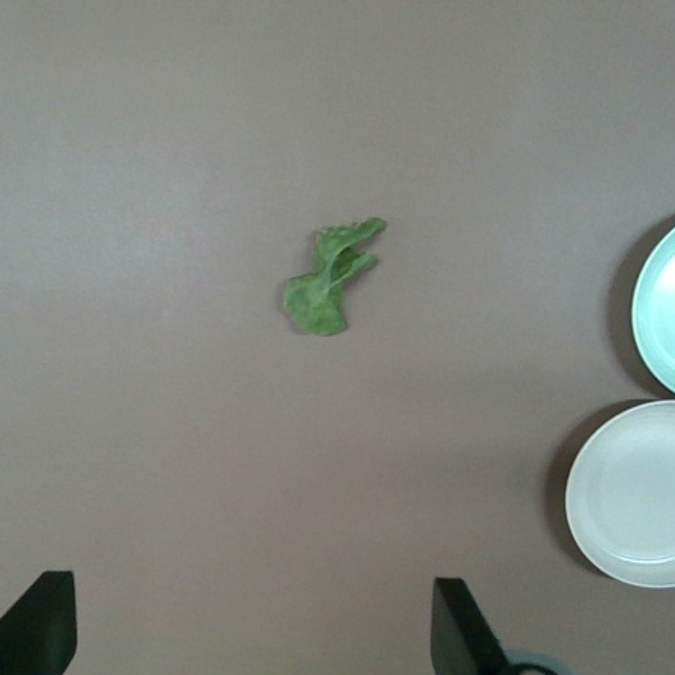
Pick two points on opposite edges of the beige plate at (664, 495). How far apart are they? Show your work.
Actual size ~ 19.8 cm
Opposite edges: (665, 401), (665, 588)
Size in pixels = 588 - 401 = 187 px
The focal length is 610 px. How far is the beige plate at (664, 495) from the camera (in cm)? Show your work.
Depth = focal length * actual size / size in pixels = 610 * 19.8 / 187 = 64.6 cm
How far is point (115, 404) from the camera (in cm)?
64.4
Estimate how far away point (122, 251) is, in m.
0.620
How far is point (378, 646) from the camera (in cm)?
67.2
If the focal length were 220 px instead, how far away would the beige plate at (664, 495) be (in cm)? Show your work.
Depth = focal length * actual size / size in pixels = 220 * 19.8 / 187 = 23.3 cm
